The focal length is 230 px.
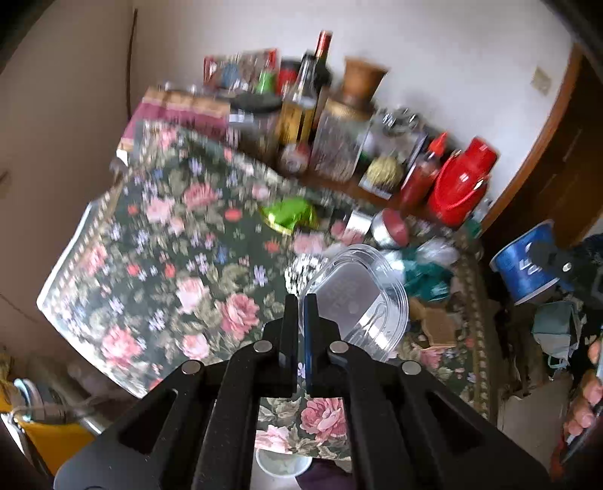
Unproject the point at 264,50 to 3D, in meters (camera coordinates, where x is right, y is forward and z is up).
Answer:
(-0.110, 0.497, 0.561)

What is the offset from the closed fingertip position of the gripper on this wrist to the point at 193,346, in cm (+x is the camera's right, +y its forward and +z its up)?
(-12.3, 9.3, -8.3)

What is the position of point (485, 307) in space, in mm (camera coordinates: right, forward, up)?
(339, 314, -118)

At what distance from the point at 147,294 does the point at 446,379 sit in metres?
0.416

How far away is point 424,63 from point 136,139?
29.50 inches

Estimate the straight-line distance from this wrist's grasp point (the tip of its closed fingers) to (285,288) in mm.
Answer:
162

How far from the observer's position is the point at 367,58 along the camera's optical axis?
0.473m

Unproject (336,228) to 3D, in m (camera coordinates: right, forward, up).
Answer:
(0.056, 0.369, 0.022)

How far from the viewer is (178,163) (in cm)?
34.7

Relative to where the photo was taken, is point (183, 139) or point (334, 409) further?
point (183, 139)

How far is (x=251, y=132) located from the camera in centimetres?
35.7

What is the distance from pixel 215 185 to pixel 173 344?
0.895 feet

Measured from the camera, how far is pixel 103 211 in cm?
29.9

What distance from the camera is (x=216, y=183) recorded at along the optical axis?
0.382m

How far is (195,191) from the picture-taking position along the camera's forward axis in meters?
0.369

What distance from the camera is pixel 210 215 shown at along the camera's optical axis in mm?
345

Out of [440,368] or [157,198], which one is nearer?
[440,368]

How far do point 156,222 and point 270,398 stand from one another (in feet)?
0.996

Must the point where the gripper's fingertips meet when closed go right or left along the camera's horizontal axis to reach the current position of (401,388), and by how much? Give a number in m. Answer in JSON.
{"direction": "right", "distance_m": 0.032}

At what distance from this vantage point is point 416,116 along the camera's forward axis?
1.798ft

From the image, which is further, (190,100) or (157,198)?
(190,100)

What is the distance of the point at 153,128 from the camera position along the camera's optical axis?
34.5cm

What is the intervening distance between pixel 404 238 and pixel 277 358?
1.077 ft

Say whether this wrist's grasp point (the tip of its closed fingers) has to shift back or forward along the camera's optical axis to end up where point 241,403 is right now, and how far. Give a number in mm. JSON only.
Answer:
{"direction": "back", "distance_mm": 82}

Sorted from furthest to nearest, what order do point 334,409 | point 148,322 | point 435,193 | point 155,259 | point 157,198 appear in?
point 435,193
point 157,198
point 155,259
point 148,322
point 334,409

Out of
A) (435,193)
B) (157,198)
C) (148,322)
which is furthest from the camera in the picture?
(435,193)

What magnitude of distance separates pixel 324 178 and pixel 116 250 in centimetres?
40.1
